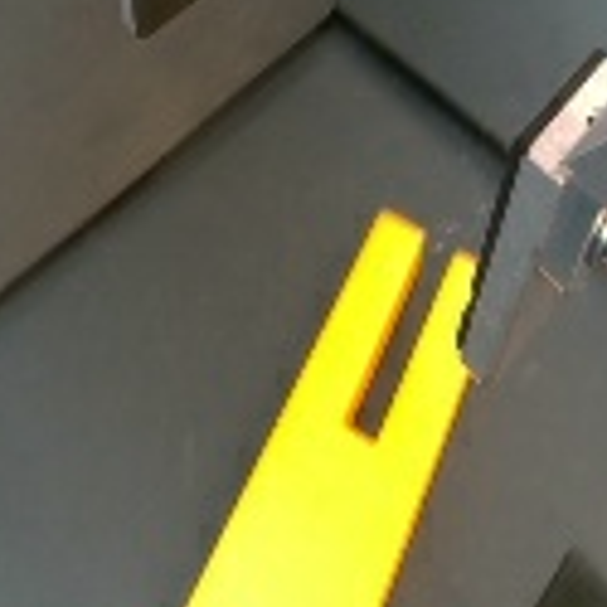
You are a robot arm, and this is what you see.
the surface at column 104, row 347 camera distance: 11.7 in.
camera proximity the surface at column 16, row 429 vs the surface at column 186, row 55: The surface at column 16, row 429.
the surface at column 332, row 517 camera range: 9.8 in.
the surface at column 206, row 206 distance to camera: 13.1 in.
distance camera to the surface at column 16, row 7: 11.6 in.
the surface at column 410, row 361 distance from viewpoint: 11.8 in.
